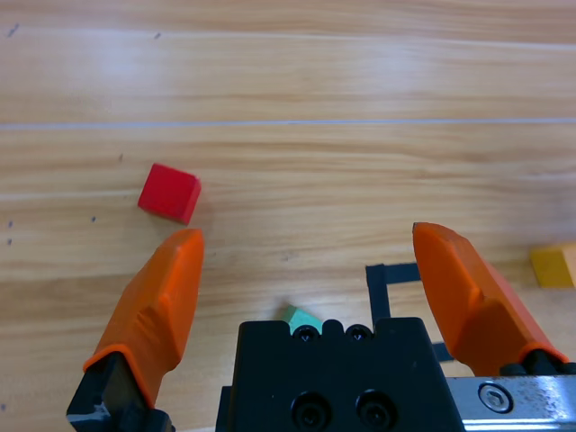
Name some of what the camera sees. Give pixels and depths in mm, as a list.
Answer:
- red cube (168, 191): 299 mm
- green cube (301, 318): 309 mm

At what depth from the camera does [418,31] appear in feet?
1.302

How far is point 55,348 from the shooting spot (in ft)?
0.984

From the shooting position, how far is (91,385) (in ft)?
0.236

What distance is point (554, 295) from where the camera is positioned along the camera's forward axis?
0.378 meters

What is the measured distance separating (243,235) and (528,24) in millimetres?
423

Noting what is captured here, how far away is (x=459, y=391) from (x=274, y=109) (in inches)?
12.87

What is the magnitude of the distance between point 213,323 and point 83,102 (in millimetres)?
241

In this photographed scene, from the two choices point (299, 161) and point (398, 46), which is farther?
point (398, 46)

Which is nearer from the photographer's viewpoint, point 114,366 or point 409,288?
point 114,366

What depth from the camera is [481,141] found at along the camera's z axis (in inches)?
15.33

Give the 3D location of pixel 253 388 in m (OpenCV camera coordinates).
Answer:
(-0.006, 0.032, 0.067)

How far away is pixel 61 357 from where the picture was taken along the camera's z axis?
30.0cm

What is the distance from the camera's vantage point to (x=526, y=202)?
388 millimetres

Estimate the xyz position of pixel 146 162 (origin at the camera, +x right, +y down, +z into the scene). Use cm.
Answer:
(-13.3, -5.3, 33.3)

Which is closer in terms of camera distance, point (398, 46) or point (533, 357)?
point (533, 357)

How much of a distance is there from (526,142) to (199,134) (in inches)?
14.24

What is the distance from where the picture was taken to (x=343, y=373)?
0.069 m
